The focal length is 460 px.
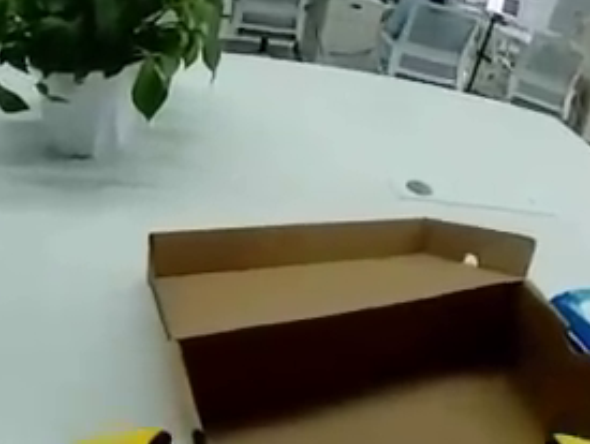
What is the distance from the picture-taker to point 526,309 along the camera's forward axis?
345mm

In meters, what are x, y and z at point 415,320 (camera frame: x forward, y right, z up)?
(0.324, 0.089, -0.074)

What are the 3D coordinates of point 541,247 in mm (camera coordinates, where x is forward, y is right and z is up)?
(566, 344, -36)

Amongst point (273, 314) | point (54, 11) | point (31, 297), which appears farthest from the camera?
point (54, 11)

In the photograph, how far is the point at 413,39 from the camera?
2459 mm

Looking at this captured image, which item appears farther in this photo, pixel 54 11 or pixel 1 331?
pixel 54 11

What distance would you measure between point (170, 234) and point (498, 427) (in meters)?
0.326

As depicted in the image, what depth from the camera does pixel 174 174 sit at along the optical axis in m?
0.569

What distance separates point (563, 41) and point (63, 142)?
2.939m

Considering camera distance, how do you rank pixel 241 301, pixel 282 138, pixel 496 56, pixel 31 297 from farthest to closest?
pixel 496 56 → pixel 282 138 → pixel 31 297 → pixel 241 301

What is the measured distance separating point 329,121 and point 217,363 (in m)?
0.597

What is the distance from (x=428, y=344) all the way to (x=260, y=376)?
14.0 cm

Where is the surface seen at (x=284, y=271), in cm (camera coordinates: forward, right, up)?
(41.3, -1.0, -4.5)

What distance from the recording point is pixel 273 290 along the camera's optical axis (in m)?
0.350

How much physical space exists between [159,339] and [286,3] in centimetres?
304.5

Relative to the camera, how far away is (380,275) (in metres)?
0.386

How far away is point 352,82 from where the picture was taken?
101.1 cm

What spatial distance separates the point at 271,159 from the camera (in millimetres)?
639

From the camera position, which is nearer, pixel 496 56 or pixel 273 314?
pixel 273 314

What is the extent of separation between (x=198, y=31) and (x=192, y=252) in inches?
12.73

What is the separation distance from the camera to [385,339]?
322 millimetres

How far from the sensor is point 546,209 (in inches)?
26.23

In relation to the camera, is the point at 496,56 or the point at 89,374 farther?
the point at 496,56
